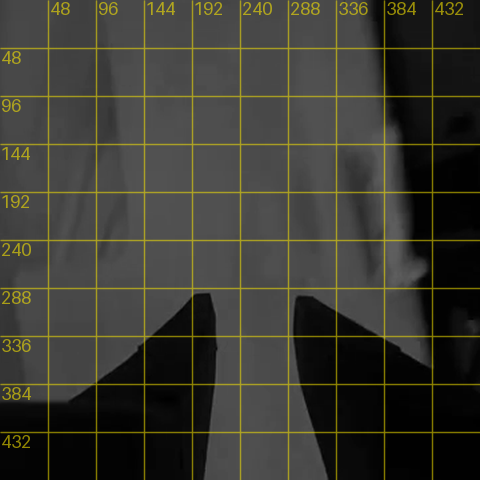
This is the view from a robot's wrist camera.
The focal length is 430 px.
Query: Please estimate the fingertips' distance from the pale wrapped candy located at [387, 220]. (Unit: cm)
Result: 13.0
